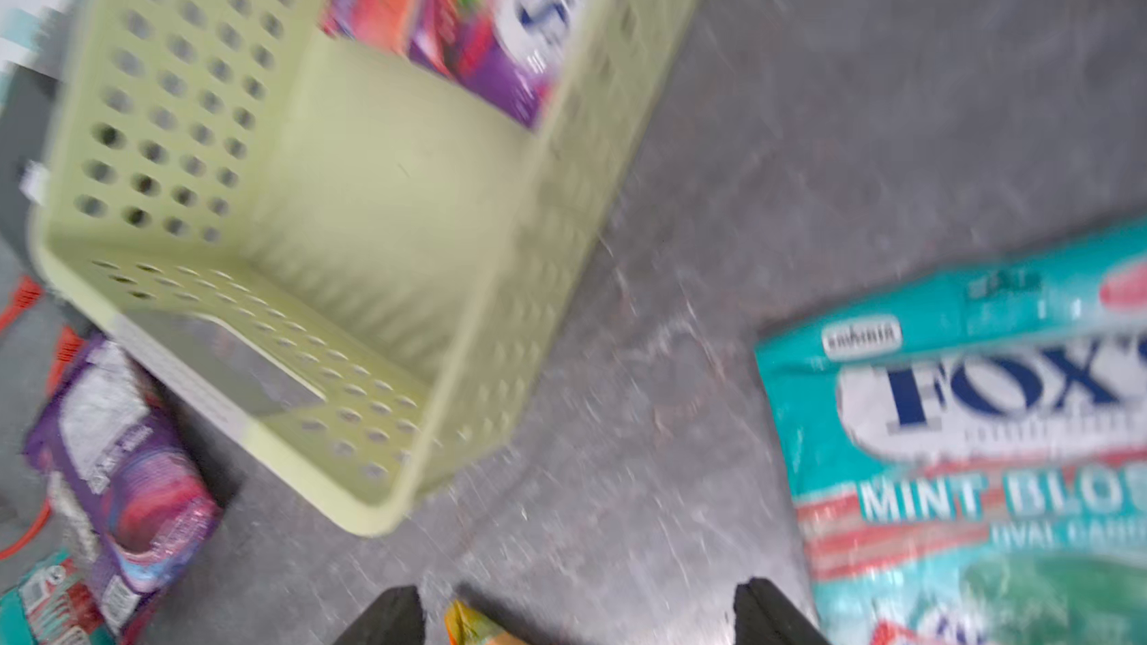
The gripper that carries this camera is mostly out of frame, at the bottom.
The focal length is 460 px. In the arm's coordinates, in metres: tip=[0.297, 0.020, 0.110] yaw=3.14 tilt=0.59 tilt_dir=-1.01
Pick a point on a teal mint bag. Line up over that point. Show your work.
Teal mint bag: at (1023, 504)
Where the gripper would land: (661, 497)
Offset right in the image ≈ 0.108 m
Offset up in the image ≈ 0.015 m
Image right, in the arm's axes = (cos(yaw), sin(yaw)) = (cos(3.14), sin(3.14)) = (-1.000, 0.002)
Image up, in the arm's axes = (-sin(yaw), cos(yaw)) = (-0.002, -1.000)
Move = offset right × image right + offset up × image up = 0.108 × (-1.000, 0.002) + 0.015 × (-0.002, -1.000) = (-0.108, -0.015) m
Goal = tip + move = (0.297, 0.020) + (-0.108, -0.015) = (0.189, 0.005) m
Distance to move = √((-0.108)² + (-0.015)²) = 0.109 m
Lined up before the move (within 0.02 m)? 0.109 ≥ 0.02, so no
